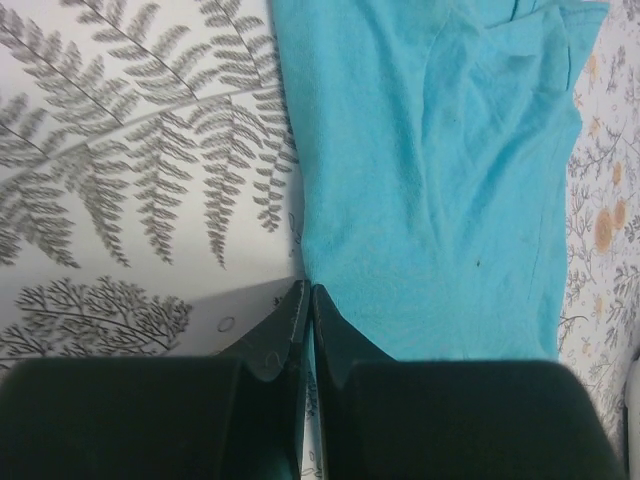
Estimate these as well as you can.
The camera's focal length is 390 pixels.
Query: depth from camera for the spot at (440, 178)
Report lengths in centimetres. No need to be exact. Digits only.
Result: 19
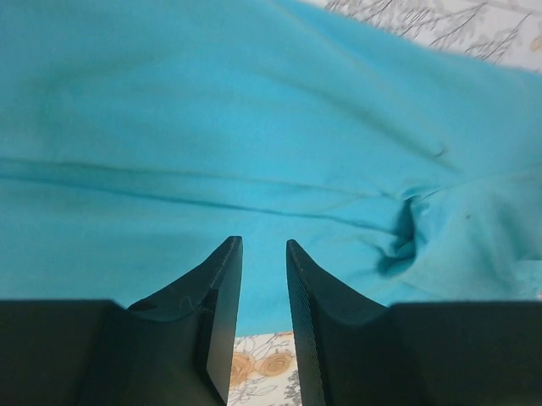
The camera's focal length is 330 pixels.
Query: depth from camera for the spot at (409, 103)
Report lengths in centimetres. No need to be exact. Digits only.
Result: 22
